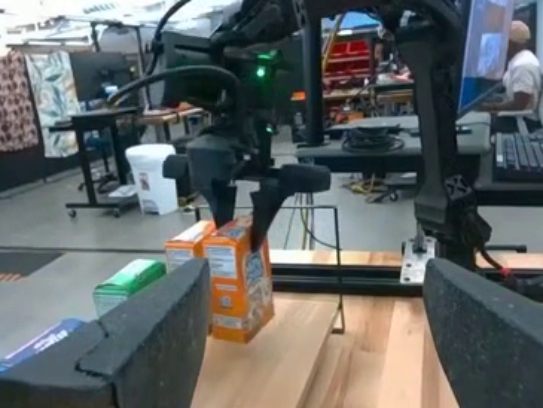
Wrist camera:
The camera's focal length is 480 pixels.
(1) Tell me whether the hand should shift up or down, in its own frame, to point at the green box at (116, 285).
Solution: down
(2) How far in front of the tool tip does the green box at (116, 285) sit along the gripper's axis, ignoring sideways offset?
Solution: about 0.314 m
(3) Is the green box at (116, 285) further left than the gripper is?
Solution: yes
